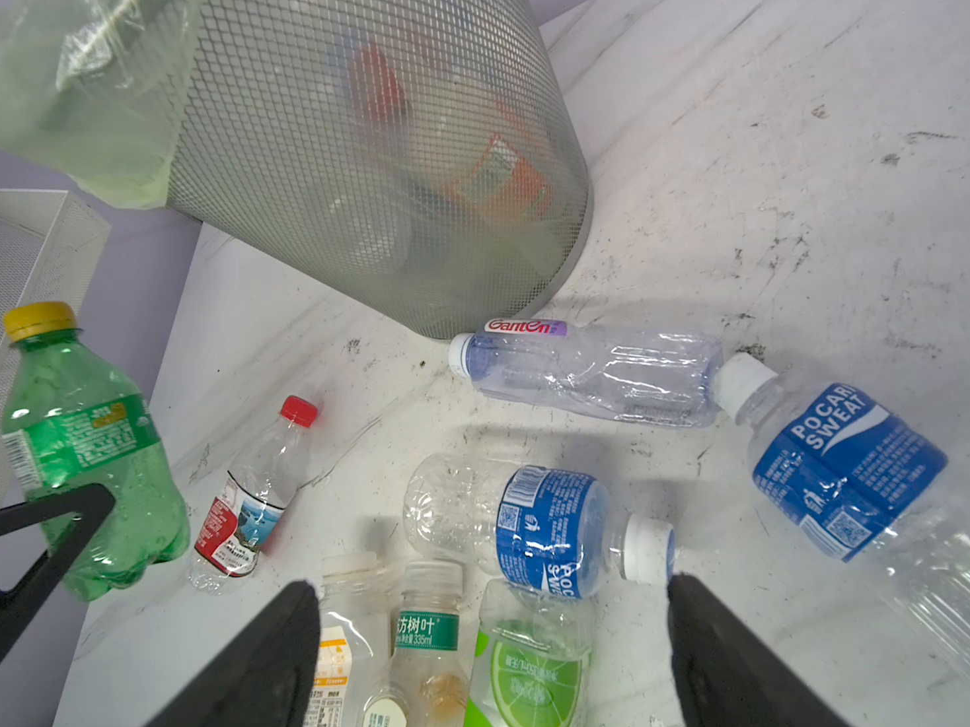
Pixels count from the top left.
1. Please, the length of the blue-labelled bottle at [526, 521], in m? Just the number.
0.162
